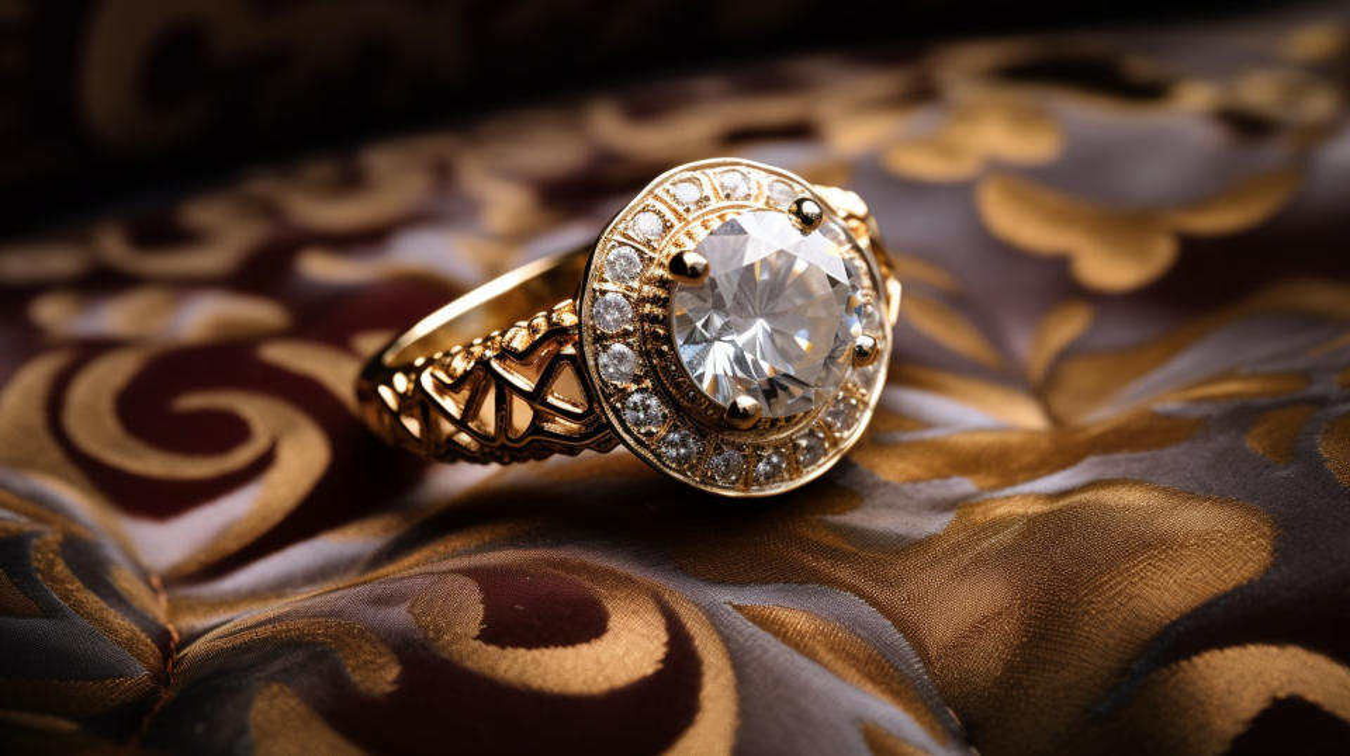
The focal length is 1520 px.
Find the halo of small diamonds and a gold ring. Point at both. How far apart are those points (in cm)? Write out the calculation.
Halo of small diamonds: at (656, 356), depth ≈ 6.3 cm
Gold ring: at (665, 339), depth ≈ 6.3 cm
Gap across the image ≈ 0.1 cm
Depth gap = 6.3 - 6.3 = 0.0 cm
Straight-line distance = √(gap across the image² + depth gap²) = √(0.1² + 0.0²) = 0.1 cm
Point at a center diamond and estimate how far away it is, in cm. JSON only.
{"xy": [768, 315], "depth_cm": 6.3}
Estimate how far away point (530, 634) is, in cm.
5.3
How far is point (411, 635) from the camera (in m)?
0.054
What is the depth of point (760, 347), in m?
0.063
